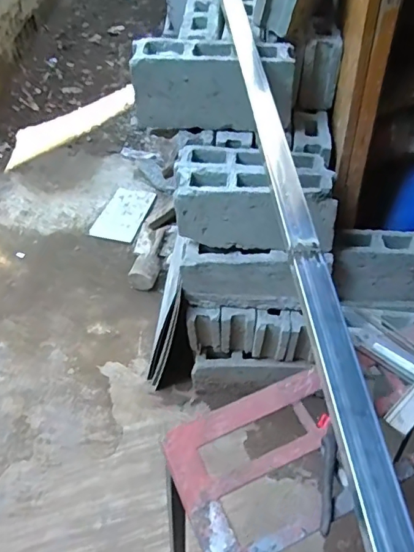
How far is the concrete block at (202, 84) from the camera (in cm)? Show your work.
Endpoints: (131, 82), (292, 87)
Physical size ~ 41.0 cm
Apparent size = sqrt((292 - 131)**2 + (87 - 82)**2) = 161 px
Focal length ~ 480 px
Distance = focal length * physical size / apparent size = 480 * 41.0 / 161 = 122.2 cm
